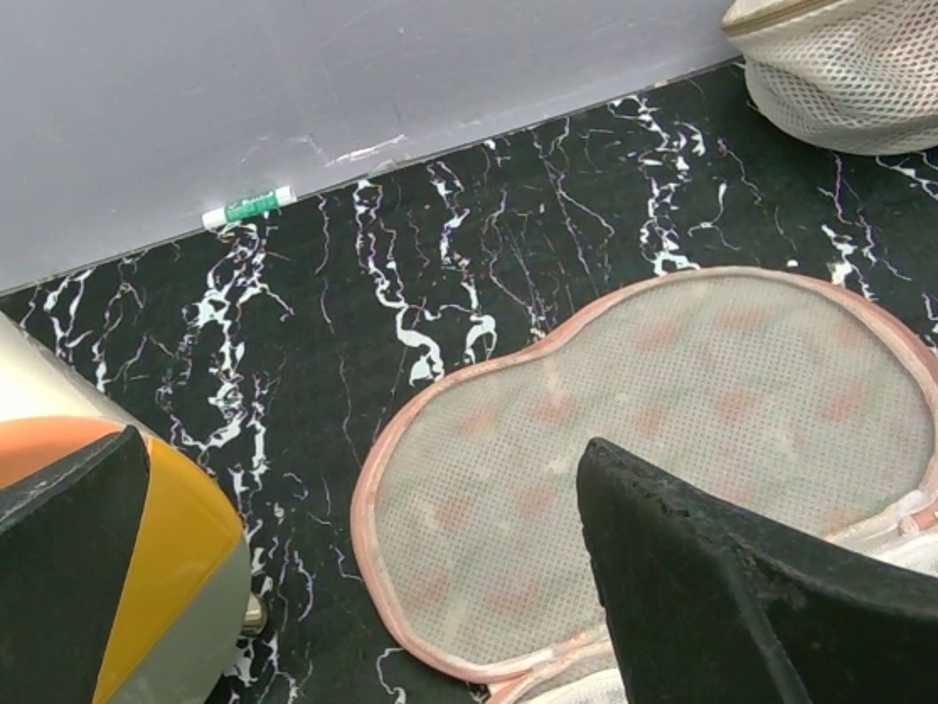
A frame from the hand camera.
To move the zip at (809,4) toward the frame edge it is already nearest, should the wrist yaw left or right?
a: right
b: left
b
Would a sideways shift to the camera's left take the gripper away from or toward the zip at (809,4)?
a: away from
b: toward
a
